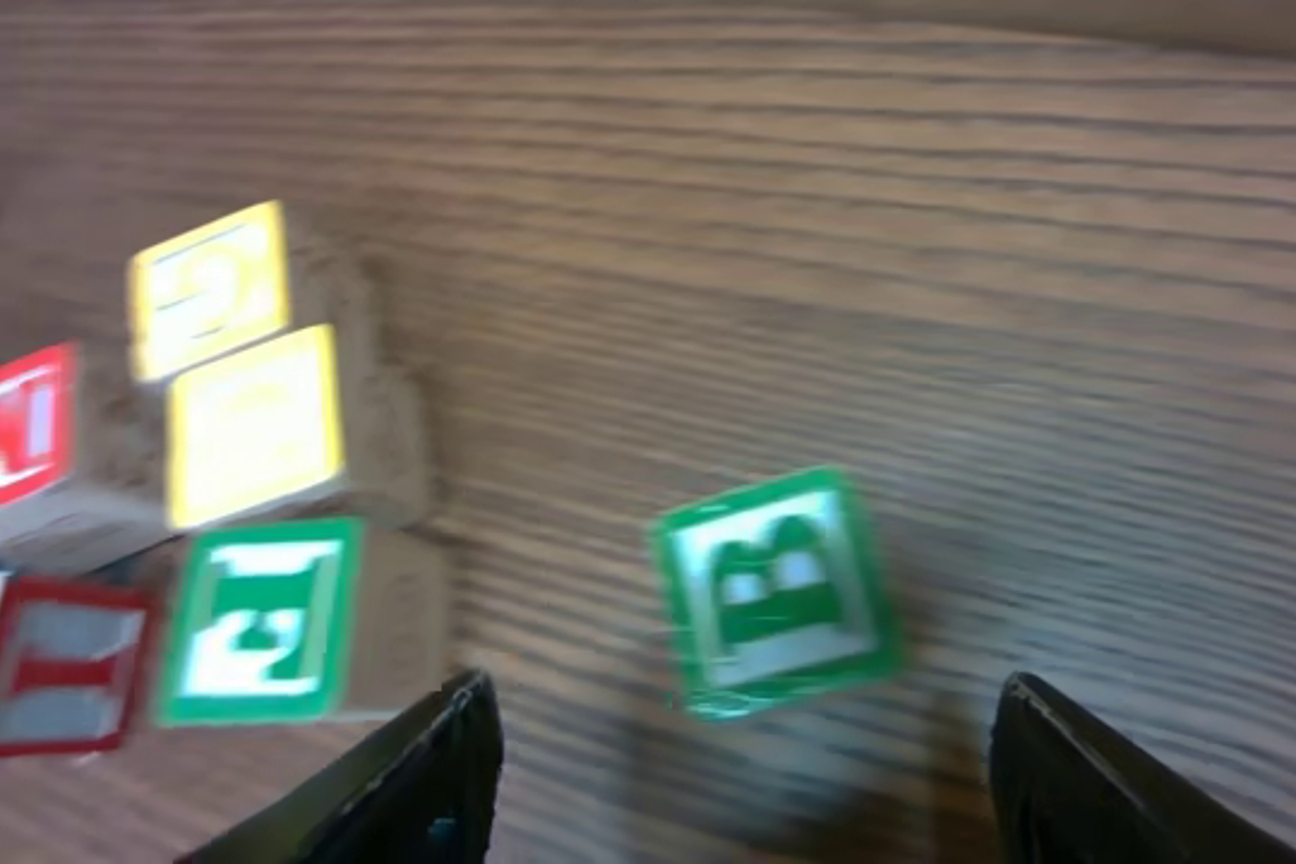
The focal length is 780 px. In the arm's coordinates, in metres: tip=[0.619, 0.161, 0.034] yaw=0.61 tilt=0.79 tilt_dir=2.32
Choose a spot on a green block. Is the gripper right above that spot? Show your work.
Green block: pixel (762, 550)
Spot straight below the gripper: (750, 714)
Gap right in the picture ≈ 0.002 m
Gap up in the picture ≈ 0.022 m
Picture right, in the arm's axes = (cos(yaw), sin(yaw)) = (cos(0.61), sin(0.61)) = (0.820, 0.573)
Picture up, in the arm's axes = (-sin(yaw), cos(yaw)) = (-0.573, 0.820)
Move = gap right × picture right + gap up × picture up = 0.002 × (0.820, 0.573) + 0.022 × (-0.573, 0.820) = (-0.011, 0.019) m
Target = tip + move = (0.619, 0.161) + (-0.011, 0.019) = (0.608, 0.180) m
Length of the move = √((-0.011)² + 0.019²) = 0.022 m
Lined up (within 0.02 m)? 0.022 ≥ 0.02, so no
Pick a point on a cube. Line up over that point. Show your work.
Cube: pixel (308, 632)
Spot straight below the gripper: (750, 714)
Gap right in the picture ≈ -0.067 m
Gap up in the picture ≈ 0.010 m
Picture right, in the arm's axes = (cos(yaw), sin(yaw)) = (cos(0.61), sin(0.61)) = (0.820, 0.573)
Picture up, in the arm's axes = (-sin(yaw), cos(yaw)) = (-0.573, 0.820)
Move = gap right × picture right + gap up × picture up = -0.067 × (0.820, 0.573) + 0.010 × (-0.573, 0.820) = (-0.061, -0.030) m
Target = tip + move = (0.619, 0.161) + (-0.061, -0.030) = (0.558, 0.131) m
Length of the move = √((-0.061)² + (-0.030)²) = 0.068 m
Lined up before the move (within 0.02 m)? 0.068 ≥ 0.02, so no
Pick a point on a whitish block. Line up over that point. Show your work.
Whitish block: pixel (294, 428)
Spot straight below the gripper: (750, 714)
Gap right in the picture ≈ -0.077 m
Gap up in the picture ≈ 0.044 m
Picture right, in the arm's axes = (cos(yaw), sin(yaw)) = (cos(0.61), sin(0.61)) = (0.820, 0.573)
Picture up, in the arm's axes = (-sin(yaw), cos(yaw)) = (-0.573, 0.820)
Move = gap right × picture right + gap up × picture up = -0.077 × (0.820, 0.573) + 0.044 × (-0.573, 0.820) = (-0.088, -0.008) m
Target = tip + move = (0.619, 0.161) + (-0.088, -0.008) = (0.531, 0.153) m
Length of the move = √((-0.088)² + (-0.008)²) = 0.088 m
Lined up before the move (within 0.02 m)? 0.088 ≥ 0.02, so no
